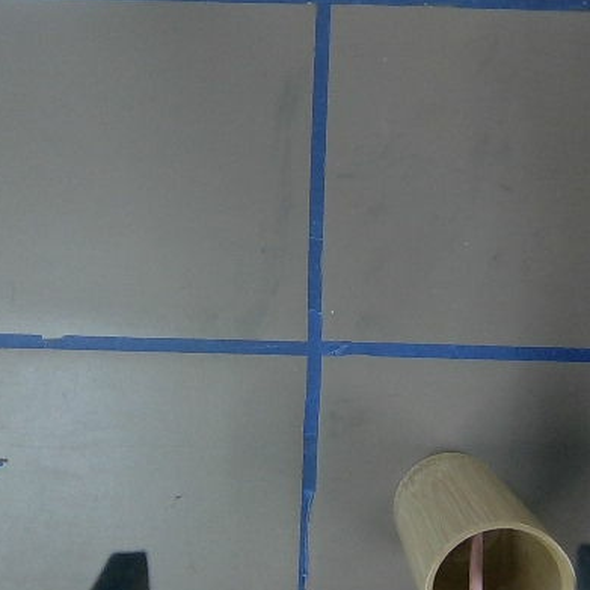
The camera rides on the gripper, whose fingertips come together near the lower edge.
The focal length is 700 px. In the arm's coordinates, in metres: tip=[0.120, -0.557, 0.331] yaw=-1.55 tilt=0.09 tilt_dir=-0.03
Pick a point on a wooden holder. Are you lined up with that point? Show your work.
Wooden holder: at (448, 500)
Where the gripper would land: (323, 382)
Offset right in the image ≈ 0.072 m
Offset up in the image ≈ -0.063 m
Image right, in the arm's axes = (cos(yaw), sin(yaw)) = (cos(-1.55), sin(-1.55)) = (0.021, -1.000)
Image up, in the arm's axes = (-sin(yaw), cos(yaw)) = (1.000, 0.021)
Move = offset right · image right + offset up · image up = 0.072 · (0.021, -1.000) + (-0.063) · (1.000, 0.021) = (-0.061, -0.073) m
Goal = tip + move = (0.120, -0.557) + (-0.061, -0.073) = (0.059, -0.630) m
Distance to move = √((-0.061)² + (-0.073)²) = 0.095 m
Lined up (within 0.02 m)? 0.095 ≥ 0.02, so no
